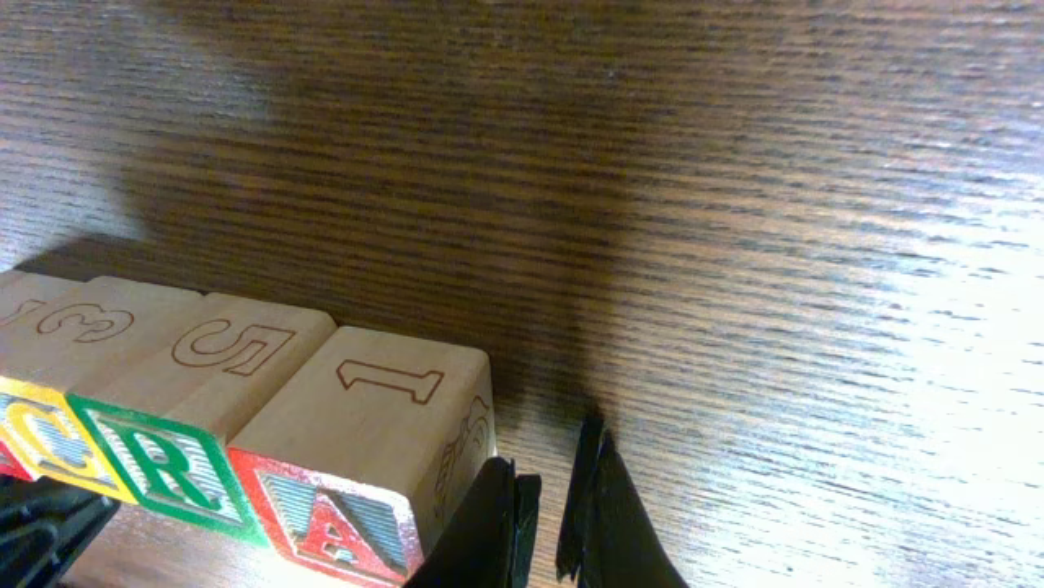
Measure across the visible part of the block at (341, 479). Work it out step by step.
Actual size ≈ 4.3 cm
Edge pixels: (289, 557), (434, 342)
Apparent size = √((434 - 289)² + (557 - 342)²) = 259 px
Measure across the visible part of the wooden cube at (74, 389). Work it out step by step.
Actual size ≈ 3.9 cm
Edge pixels: (47, 474), (110, 279)
Apparent size = √((110 - 47)² + (474 - 279)²) = 205 px
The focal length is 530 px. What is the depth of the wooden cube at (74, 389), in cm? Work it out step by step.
Distance = focal length × actual size / apparent size = 530 × 3.9 / 205 = 10.1 cm
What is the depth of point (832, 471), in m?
0.084
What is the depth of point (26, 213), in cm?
11.1
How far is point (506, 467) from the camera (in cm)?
8.4
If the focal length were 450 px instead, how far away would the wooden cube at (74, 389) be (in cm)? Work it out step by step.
Distance = focal length × actual size / apparent size = 450 × 3.9 / 205 = 8.6 cm
